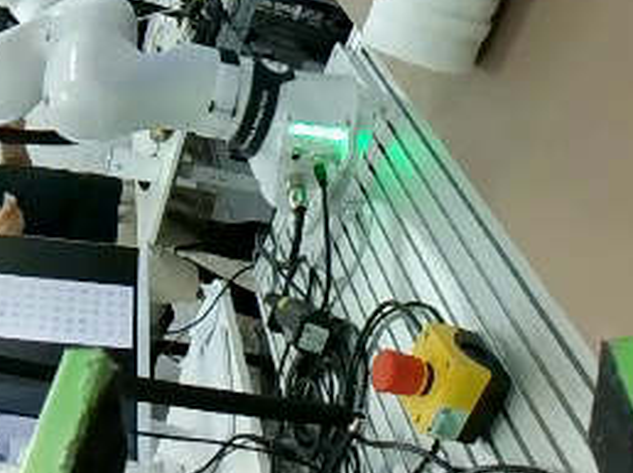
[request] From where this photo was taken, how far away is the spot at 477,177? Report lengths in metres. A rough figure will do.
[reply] Approx. 0.55m.
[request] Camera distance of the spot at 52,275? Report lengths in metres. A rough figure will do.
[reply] Approx. 1.47m.
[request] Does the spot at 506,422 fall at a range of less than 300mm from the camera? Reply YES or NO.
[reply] NO.
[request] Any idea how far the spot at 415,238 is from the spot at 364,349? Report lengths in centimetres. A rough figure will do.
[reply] Approx. 14cm.
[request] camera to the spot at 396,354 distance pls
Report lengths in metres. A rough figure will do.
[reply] Approx. 0.73m.
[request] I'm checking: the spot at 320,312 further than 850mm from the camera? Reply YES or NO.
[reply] YES.
